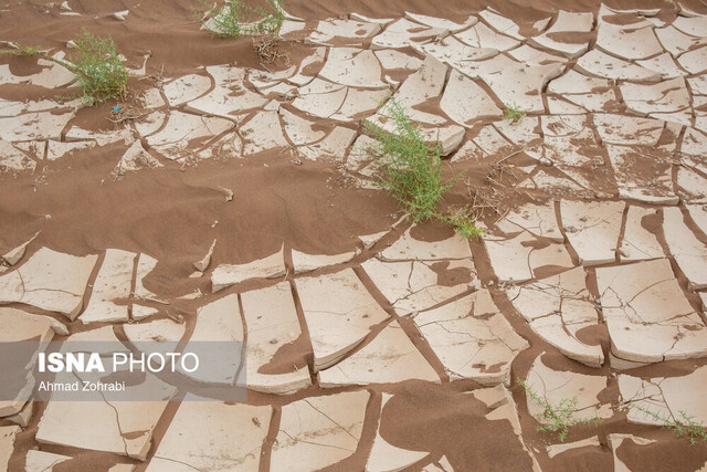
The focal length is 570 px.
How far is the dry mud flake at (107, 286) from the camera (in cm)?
251.0
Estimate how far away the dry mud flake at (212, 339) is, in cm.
233.4
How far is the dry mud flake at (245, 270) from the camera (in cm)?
256.1
